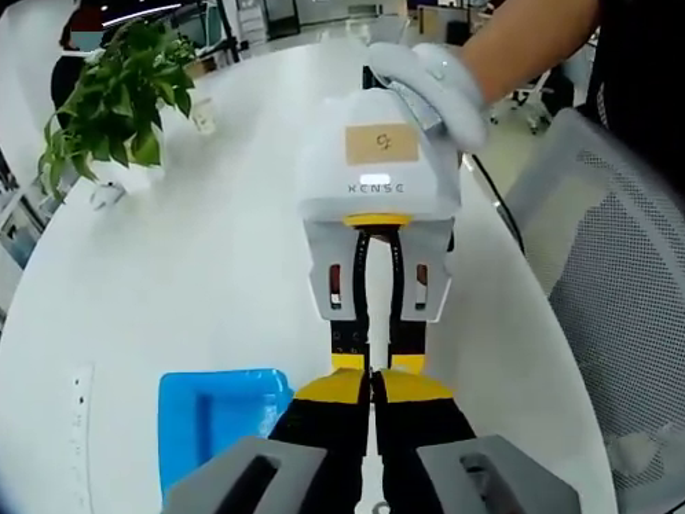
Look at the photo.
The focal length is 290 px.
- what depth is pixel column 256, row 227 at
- 38.1 cm
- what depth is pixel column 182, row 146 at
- 62.0 cm
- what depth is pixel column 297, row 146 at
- 50.3 cm
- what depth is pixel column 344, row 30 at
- 397.2 cm
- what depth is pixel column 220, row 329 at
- 29.1 cm
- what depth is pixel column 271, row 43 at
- 422.7 cm
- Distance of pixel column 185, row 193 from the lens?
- 47.2 cm
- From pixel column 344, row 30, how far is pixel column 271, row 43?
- 138.7 cm
